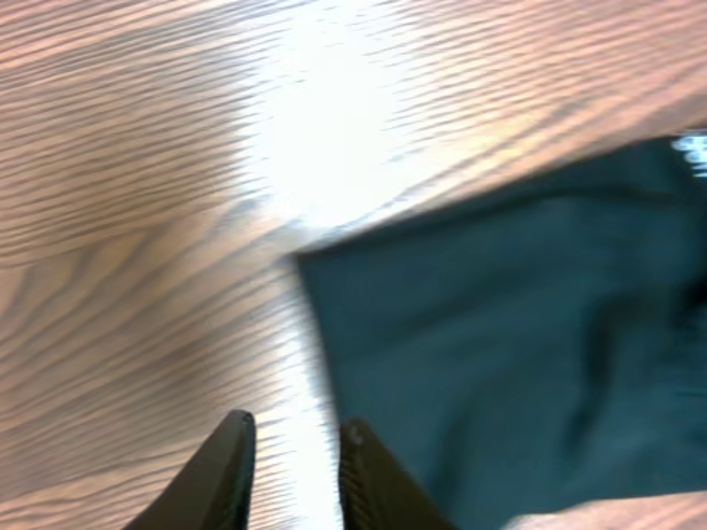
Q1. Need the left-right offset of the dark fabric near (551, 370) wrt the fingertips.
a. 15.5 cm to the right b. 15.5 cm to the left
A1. a. 15.5 cm to the right

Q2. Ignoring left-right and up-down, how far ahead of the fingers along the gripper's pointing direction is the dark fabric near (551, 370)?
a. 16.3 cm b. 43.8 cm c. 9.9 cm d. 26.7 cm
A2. a. 16.3 cm

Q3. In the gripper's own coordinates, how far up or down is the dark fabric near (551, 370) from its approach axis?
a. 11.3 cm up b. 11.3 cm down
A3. b. 11.3 cm down

